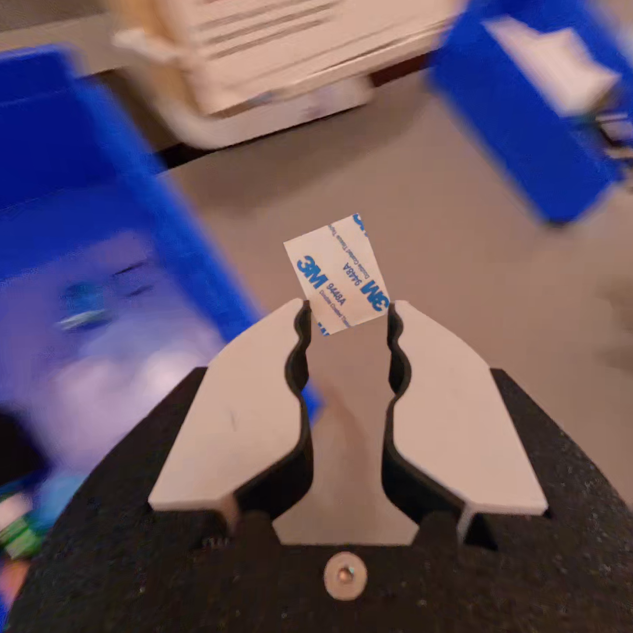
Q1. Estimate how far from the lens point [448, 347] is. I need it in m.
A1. about 0.10 metres

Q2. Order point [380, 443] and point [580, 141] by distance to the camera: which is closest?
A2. point [380, 443]

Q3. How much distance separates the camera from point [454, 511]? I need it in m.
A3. about 0.06 metres

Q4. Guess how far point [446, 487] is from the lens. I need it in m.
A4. about 0.06 metres

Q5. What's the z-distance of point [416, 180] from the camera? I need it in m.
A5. about 0.42 metres

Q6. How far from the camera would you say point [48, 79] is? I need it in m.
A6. about 0.25 metres

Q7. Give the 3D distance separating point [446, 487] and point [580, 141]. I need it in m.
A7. about 0.46 metres

